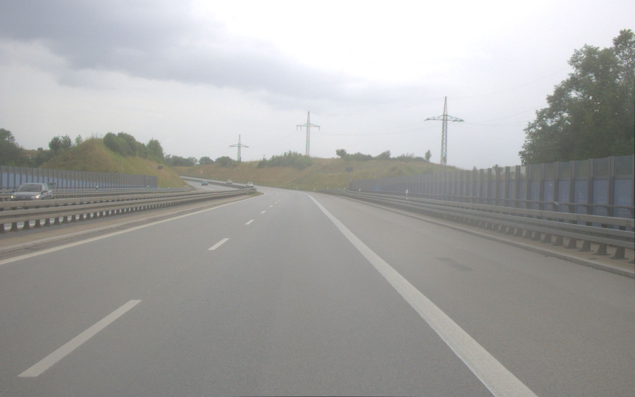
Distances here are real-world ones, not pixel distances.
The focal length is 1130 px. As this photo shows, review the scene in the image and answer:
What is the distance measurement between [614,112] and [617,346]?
32676 millimetres

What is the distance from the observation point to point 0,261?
21395mm

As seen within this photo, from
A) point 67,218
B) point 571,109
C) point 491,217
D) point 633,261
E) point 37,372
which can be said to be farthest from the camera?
point 571,109

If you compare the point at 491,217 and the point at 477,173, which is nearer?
the point at 491,217

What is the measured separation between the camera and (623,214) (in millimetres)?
27478

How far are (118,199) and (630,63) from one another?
69.5ft

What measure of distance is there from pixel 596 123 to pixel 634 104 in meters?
3.47

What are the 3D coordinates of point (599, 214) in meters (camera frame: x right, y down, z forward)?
(7.37, 0.51, 29.44)

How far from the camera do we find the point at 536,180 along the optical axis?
123ft

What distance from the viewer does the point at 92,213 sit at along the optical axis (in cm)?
3962

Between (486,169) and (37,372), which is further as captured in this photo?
(486,169)

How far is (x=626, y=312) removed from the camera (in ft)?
45.3

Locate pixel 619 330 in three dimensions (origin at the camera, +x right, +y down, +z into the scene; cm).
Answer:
(322, 143, 1199)

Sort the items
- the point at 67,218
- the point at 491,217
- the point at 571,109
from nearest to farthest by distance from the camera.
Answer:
1. the point at 67,218
2. the point at 491,217
3. the point at 571,109

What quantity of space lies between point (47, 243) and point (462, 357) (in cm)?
1965

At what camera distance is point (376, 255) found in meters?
24.7

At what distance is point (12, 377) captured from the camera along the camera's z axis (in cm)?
881

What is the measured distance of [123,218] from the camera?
42493 mm

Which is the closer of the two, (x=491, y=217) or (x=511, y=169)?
(x=491, y=217)

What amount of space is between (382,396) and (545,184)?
2980cm

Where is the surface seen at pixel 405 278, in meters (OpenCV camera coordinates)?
(1.50, 1.38, 18.79)

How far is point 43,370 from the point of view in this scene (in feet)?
30.1

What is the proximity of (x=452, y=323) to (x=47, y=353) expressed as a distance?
463 cm
